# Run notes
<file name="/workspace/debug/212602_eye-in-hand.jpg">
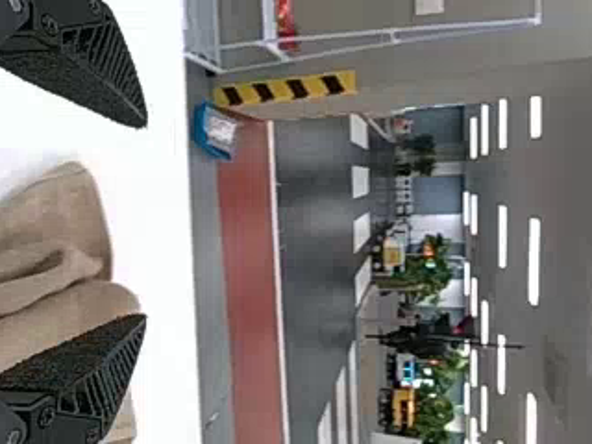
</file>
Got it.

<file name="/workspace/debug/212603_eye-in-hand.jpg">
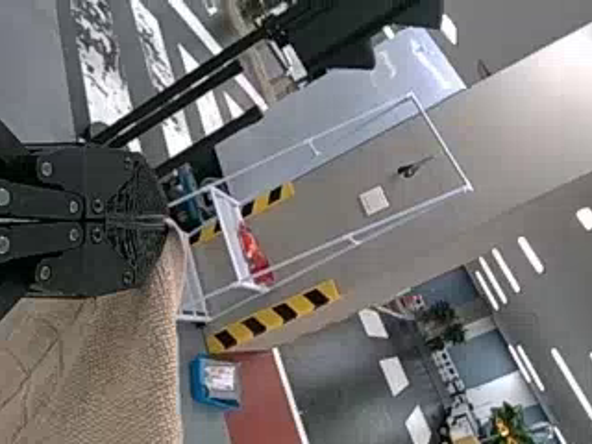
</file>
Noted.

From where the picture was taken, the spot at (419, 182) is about 2.01 m away.
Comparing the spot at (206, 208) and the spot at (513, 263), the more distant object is the spot at (513, 263).
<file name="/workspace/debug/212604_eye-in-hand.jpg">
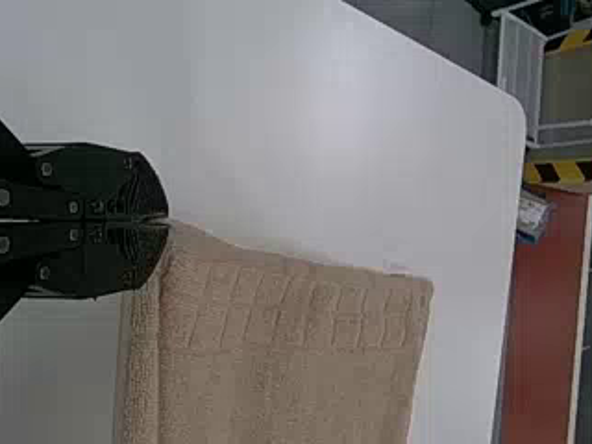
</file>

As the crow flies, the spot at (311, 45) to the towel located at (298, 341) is 0.23 m.
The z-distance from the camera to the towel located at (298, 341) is 0.31 m.
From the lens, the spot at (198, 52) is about 0.27 m away.
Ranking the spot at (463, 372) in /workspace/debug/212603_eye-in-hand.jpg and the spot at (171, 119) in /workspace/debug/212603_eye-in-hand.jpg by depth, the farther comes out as the spot at (463, 372) in /workspace/debug/212603_eye-in-hand.jpg.
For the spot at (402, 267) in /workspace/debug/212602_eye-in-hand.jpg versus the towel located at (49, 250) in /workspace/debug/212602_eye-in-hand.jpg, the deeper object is the spot at (402, 267) in /workspace/debug/212602_eye-in-hand.jpg.
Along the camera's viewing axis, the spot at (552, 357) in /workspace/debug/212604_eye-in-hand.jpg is 2.32 m out.
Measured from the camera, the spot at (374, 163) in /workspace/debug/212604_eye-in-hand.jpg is 0.36 m away.
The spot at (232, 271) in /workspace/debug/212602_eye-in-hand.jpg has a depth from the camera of 2.43 m.
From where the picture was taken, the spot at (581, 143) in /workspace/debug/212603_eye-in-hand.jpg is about 1.77 m away.
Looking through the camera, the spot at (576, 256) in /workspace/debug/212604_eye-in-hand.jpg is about 2.43 m away.
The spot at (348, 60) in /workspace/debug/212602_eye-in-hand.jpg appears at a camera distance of 1.98 m.
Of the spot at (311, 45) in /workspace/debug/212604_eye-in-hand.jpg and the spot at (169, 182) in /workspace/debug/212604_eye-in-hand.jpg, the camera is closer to the spot at (169, 182) in /workspace/debug/212604_eye-in-hand.jpg.
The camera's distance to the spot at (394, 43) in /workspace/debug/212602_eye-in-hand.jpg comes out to 1.77 m.
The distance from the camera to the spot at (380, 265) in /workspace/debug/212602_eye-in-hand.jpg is 8.90 m.
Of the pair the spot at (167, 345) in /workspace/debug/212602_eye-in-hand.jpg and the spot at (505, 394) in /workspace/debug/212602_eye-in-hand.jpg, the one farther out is the spot at (505, 394) in /workspace/debug/212602_eye-in-hand.jpg.
